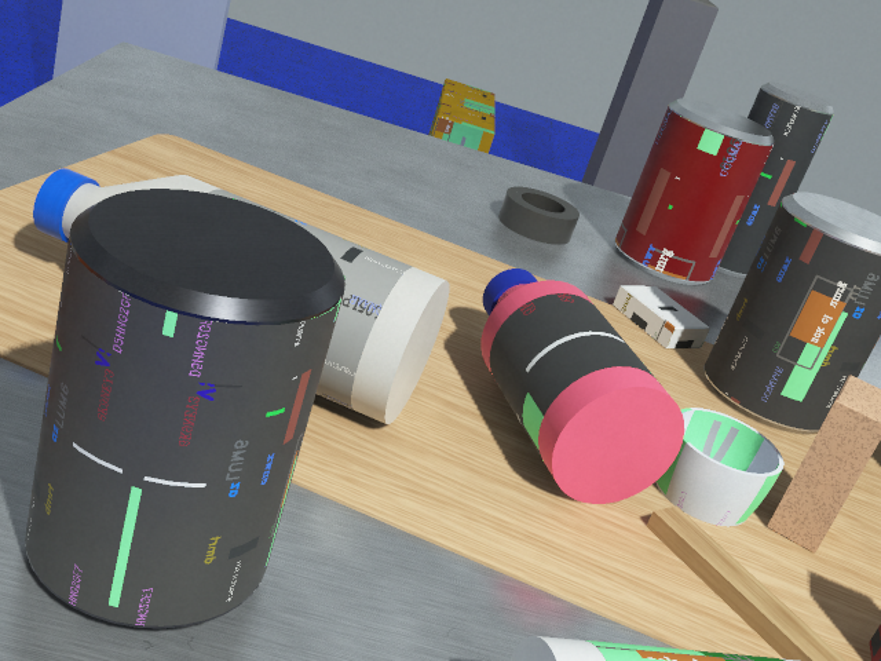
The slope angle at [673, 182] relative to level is 90°.
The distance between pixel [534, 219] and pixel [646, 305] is 11.9 centimeters.
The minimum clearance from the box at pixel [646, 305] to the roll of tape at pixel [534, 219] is 8.7 centimeters.
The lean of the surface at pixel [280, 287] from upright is 90°.
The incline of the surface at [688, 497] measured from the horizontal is 80°.
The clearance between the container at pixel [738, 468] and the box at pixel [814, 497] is 0.6 centimeters.
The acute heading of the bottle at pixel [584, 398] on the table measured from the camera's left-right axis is 73°.
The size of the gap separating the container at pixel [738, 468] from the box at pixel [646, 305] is 12.4 centimeters.
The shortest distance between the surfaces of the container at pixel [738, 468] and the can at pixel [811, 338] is 7.3 centimeters.
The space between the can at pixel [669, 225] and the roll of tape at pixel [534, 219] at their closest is 3.3 centimeters.
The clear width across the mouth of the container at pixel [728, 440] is 4.6 centimeters.
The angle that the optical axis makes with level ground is 25°.
